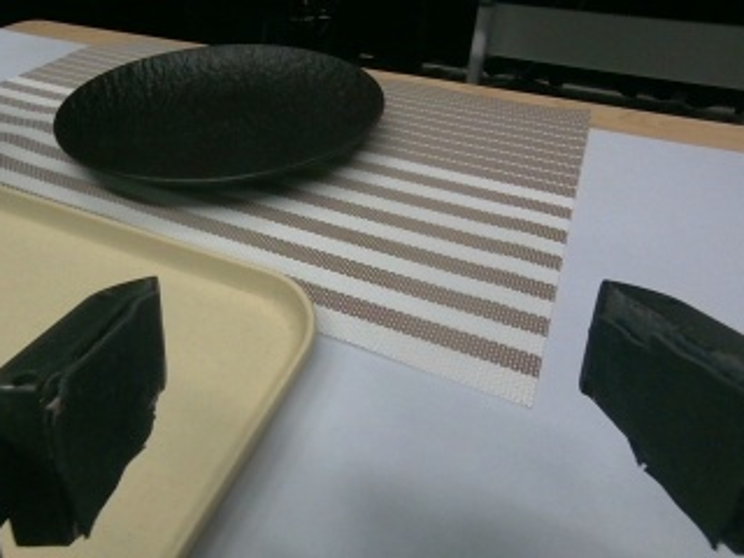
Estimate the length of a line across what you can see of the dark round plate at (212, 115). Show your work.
Real size: about 20.2 cm
Edges: (54, 128), (383, 101)
Apparent size = sqrt((383 - 54)^2 + (128 - 101)^2) = 330 px
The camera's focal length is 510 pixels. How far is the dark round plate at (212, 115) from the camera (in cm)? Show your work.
Depth = focal length * real size / apparent size = 510 * 20.2 / 330 = 31.2 cm
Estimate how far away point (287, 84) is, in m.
0.368
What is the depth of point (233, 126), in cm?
33.0
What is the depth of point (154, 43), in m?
0.508
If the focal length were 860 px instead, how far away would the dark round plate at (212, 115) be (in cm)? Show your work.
Depth = focal length * real size / apparent size = 860 * 20.2 / 330 = 52.6 cm
